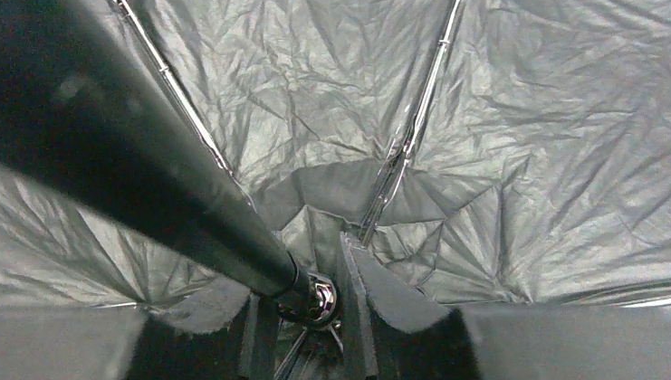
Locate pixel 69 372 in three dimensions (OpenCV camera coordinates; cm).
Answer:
(-2.1, 1.4, 2.9)

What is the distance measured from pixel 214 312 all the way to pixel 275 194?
0.17 metres

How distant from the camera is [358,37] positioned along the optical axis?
0.27 m

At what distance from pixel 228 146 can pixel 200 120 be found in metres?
0.02

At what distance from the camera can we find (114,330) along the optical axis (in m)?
0.03

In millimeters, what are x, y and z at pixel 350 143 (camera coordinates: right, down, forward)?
(9, -29, 250)

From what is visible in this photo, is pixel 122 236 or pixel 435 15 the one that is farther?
pixel 435 15

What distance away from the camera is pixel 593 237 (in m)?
0.23

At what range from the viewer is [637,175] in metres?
0.24

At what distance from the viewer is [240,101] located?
0.811 ft

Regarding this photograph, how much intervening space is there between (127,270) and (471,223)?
20.2 cm

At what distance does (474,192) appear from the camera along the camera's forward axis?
23.4cm

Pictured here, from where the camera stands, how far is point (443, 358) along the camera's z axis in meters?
0.04

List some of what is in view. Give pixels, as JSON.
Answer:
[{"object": "shiny metal bead", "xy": [321, 299]}]

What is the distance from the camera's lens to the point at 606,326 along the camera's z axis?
34 mm

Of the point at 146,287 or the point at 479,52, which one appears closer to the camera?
the point at 146,287

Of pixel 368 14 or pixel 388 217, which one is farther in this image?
pixel 368 14

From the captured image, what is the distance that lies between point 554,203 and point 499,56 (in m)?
0.10
